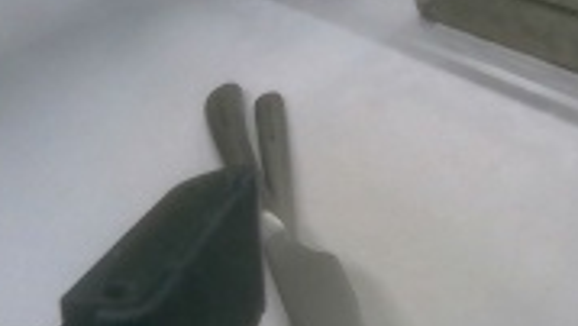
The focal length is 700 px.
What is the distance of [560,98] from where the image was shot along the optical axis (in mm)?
265

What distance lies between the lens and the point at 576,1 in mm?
251

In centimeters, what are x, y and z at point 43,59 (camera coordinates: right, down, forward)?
(-13.2, -5.7, 41.9)

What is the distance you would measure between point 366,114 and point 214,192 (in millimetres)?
210

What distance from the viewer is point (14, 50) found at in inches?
17.27

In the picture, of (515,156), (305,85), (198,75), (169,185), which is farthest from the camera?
(198,75)

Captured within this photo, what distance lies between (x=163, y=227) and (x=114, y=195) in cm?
23.2

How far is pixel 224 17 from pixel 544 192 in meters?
0.22

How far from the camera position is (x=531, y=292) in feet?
0.68

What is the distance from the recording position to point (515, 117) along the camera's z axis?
26.6 cm

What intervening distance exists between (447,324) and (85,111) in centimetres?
22.5

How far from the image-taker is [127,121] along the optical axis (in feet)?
1.14

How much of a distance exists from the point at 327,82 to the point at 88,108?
122 millimetres

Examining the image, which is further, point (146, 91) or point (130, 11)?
point (130, 11)

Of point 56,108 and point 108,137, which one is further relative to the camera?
point 56,108

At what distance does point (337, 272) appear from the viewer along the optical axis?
21.6 centimetres

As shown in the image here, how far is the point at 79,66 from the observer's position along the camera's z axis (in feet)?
1.32

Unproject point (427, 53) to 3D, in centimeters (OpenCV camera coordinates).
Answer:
(6.3, -5.0, 31.4)

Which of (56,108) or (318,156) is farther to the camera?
(56,108)

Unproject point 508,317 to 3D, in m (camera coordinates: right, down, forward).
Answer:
(0.066, 0.047, 0.205)

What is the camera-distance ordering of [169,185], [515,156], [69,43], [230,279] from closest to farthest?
[230,279], [515,156], [169,185], [69,43]

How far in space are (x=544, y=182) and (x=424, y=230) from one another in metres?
0.05

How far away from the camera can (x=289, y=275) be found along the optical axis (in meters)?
0.22
